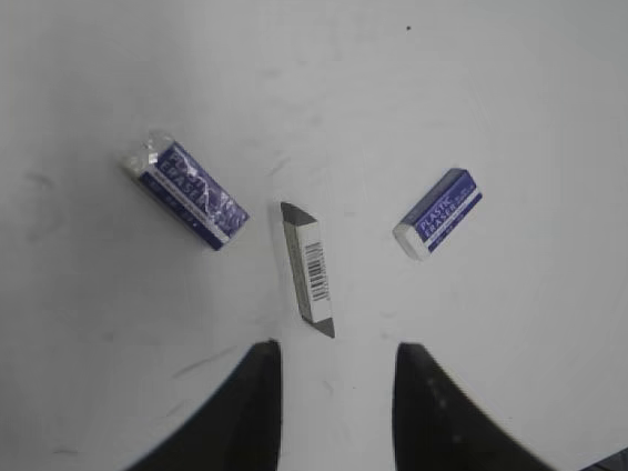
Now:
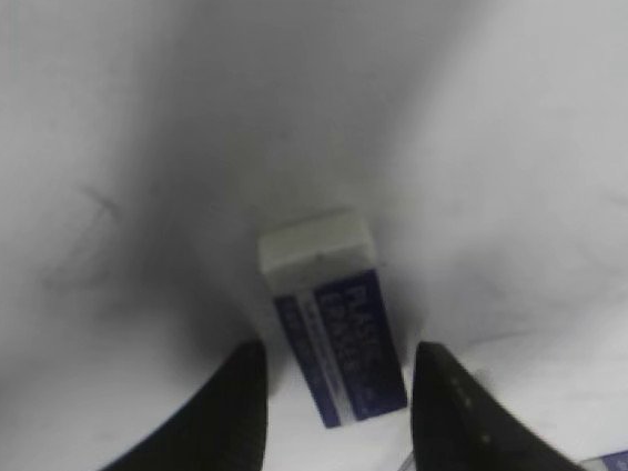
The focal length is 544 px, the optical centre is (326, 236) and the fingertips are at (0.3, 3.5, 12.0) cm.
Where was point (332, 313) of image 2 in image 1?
[171, 173]
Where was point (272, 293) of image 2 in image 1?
[136, 175]
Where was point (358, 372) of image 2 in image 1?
[206, 203]
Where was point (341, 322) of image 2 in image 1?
[178, 177]
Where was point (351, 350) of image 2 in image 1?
[194, 191]
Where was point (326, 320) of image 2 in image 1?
[171, 178]
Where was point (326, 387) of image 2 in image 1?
[199, 221]
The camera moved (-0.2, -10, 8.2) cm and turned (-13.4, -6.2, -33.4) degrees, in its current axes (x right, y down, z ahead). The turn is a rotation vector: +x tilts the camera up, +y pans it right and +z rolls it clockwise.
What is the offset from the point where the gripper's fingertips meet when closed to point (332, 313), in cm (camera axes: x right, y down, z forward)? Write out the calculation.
In image 1: (171, 173)
Lens distortion: small
Without the rotation = (171, 173) rotated by (13.4, 6.2, 33.4) degrees = (321, -16)
Parallax in y = -16 - 313 = -329 px
Pixels from centre = -16 - 236 = -252 px
Depth = (focal length × move down - pixels from centre × move ahead) / parallax = (544 × (-10) - (-252) × 8.2) / (-329) = (-5440 - (-2066.4)) / (-329) = -3373.6 / (-329) = 10.3 cm
Right of the camera = (x - centre x) × depth / focal length = (332 - 326) × 10.3 / 544 = 0.1 cm
Down from the camera = (y - centre y) × depth / focal length = (313 - 236) × 10.3 / 544 = 1.5 cm
From the fingertips = (right, down, depth) - fingertips = (0.1, 1.5, 10.3) - (0.3, 3.5, 12.0) = (-0.2, -2.0, -1.7) cm
Would closing now pinch that exact spot? no
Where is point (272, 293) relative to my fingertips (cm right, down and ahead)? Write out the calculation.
In image 1: (136, 175)
Lens distortion: small
Without the rotation = (136, 175) rotated by (13.4, 6.2, 33.4) degrees = (290, -34)
Parallax in y = -34 - 293 = -327 px
Pixels from centre = -34 - 236 = -270 px
Depth = (focal length × move down - pixels from centre × move ahead) / parallax = (544 × (-10) - (-270) × 8.2) / (-327) = (-5440 - (-2214)) / (-327) = -3226 / (-327) = 9.9 cm
Right of the camera = (x - centre x) × depth / focal length = (272 - 326) × 9.9 / 544 = -1.0 cm
Down from the camera = (y - centre y) × depth / focal length = (293 - 236) × 9.9 / 544 = 1.0 cm
From the fingertips = (right, down, depth) - fingertips = (-1.0, 1.0, 9.9) - (0.3, 3.5, 12.0) = (-1.3, -2.5, -2.1) cm
Would closing now pinch that exact spot? no
